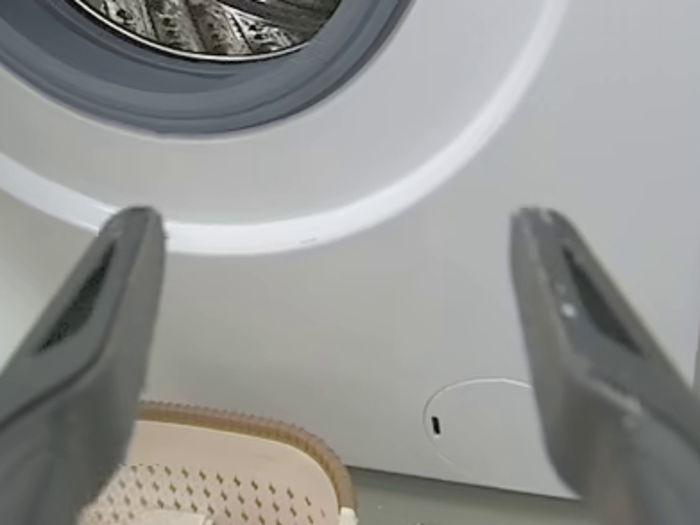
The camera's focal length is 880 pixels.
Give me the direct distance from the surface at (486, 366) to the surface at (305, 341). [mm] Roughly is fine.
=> About 120 mm, straight-line.
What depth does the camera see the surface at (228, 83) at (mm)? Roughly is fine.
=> The surface at (228, 83) sits about 518 mm away.
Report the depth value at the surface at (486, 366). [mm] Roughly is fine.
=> I'd say 573 mm.
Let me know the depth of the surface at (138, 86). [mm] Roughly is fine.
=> The depth is 538 mm.
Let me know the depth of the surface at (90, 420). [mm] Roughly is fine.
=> Depth: 87 mm.
